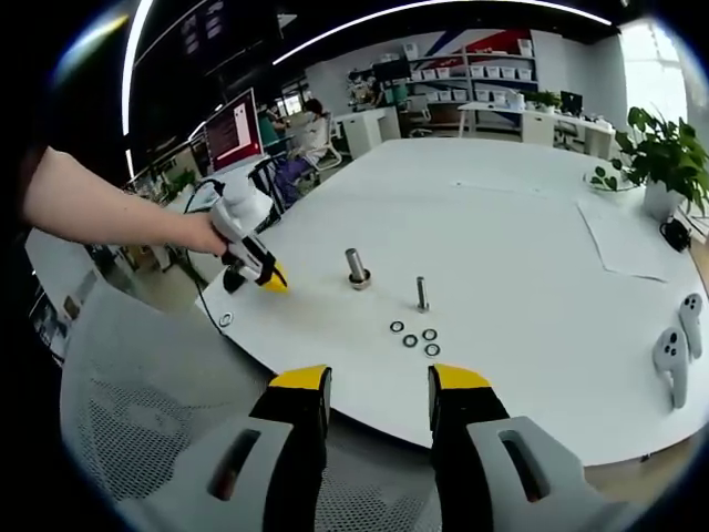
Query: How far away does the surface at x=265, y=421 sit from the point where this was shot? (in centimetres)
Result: 5.9
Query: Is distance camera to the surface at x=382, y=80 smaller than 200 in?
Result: Yes.
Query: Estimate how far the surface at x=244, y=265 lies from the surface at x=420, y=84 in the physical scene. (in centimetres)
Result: 601.1
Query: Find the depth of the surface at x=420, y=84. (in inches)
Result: 168.4
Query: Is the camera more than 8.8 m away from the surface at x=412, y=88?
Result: No.
